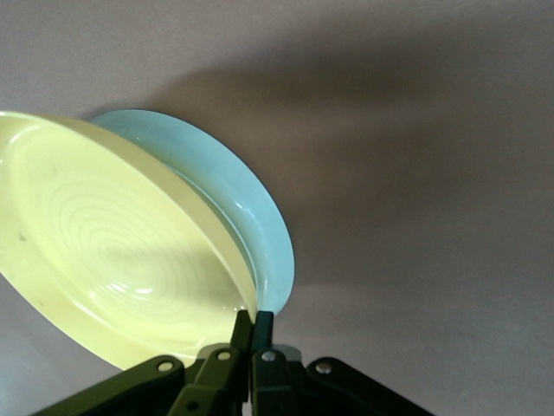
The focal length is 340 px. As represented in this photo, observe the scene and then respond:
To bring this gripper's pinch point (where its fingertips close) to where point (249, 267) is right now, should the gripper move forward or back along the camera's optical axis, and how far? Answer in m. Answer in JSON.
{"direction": "forward", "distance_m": 0.027}

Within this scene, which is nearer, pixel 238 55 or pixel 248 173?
pixel 238 55

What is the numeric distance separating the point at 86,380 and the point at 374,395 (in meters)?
0.483

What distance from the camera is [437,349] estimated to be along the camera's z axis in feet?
0.658

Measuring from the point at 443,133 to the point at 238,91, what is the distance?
9.7 cm

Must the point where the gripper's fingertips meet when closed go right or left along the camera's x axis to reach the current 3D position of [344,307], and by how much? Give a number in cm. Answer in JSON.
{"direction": "right", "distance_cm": 5.2}

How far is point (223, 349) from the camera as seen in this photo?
120 mm

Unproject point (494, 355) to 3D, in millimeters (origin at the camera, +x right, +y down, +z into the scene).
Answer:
(122, 83, 188)

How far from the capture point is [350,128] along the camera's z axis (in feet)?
0.510

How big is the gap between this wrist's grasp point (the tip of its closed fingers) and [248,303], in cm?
2.8

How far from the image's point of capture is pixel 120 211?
0.520 feet

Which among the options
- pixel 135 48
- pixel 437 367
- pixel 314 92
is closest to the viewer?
pixel 314 92

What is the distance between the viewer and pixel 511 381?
7.57 inches

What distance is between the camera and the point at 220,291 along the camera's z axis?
6.69 inches

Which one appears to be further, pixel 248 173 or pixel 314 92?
pixel 248 173

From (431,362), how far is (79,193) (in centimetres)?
22.3

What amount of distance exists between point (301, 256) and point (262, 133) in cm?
7.8

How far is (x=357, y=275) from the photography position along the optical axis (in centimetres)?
19.5

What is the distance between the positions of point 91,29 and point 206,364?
0.180 metres

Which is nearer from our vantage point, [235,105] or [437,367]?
[235,105]

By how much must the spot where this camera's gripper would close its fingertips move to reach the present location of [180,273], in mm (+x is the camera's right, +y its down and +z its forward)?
(-40, -27, 8)

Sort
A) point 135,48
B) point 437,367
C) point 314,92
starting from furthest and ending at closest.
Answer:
point 437,367 > point 135,48 > point 314,92

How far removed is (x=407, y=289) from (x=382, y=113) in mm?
100

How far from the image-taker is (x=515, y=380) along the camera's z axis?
0.626 ft

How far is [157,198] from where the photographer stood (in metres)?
0.147

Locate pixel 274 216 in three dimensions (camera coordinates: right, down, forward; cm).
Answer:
(-0.2, 0.4, 19.2)

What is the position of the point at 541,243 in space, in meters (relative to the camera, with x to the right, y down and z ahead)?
(0.118, 0.016, 0.149)
